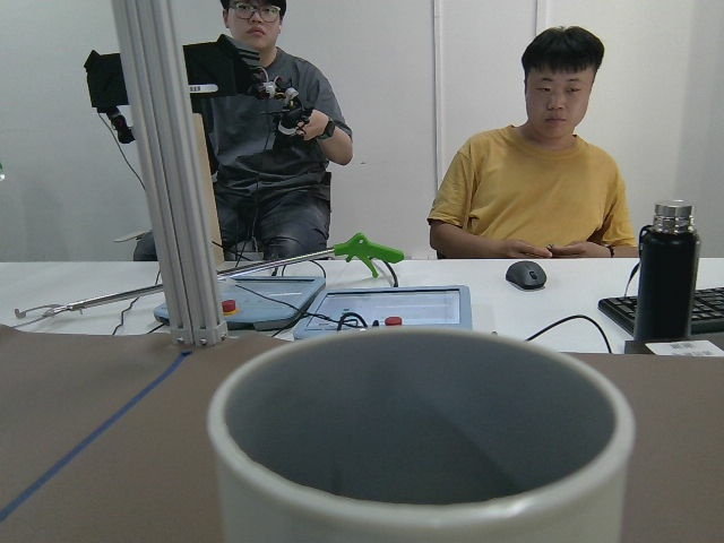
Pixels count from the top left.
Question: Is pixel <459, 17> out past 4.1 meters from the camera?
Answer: no

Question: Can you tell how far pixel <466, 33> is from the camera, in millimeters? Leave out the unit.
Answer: 2237

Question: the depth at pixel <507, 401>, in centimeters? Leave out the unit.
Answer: 12.8

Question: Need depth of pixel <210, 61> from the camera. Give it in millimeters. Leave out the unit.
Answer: 1191

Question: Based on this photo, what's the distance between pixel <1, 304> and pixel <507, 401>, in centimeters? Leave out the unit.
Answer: 142.0

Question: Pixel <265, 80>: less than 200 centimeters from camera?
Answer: yes

